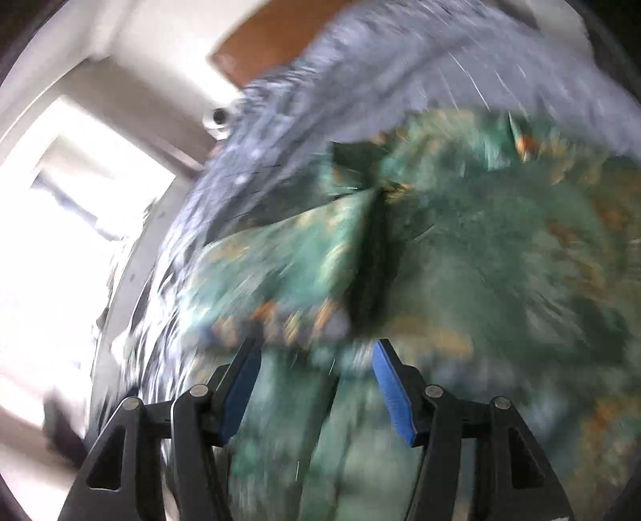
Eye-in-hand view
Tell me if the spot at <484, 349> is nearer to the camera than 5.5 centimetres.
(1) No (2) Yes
(1) No
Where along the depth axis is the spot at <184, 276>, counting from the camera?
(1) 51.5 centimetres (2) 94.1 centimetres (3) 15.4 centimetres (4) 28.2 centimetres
(1) 51.5 centimetres
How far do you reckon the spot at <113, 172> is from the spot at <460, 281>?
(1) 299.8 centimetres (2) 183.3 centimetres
(1) 299.8 centimetres
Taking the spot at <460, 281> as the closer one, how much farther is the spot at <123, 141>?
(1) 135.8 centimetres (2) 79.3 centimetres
(1) 135.8 centimetres
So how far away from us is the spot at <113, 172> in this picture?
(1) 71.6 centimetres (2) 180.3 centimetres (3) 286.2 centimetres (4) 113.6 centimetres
(2) 180.3 centimetres
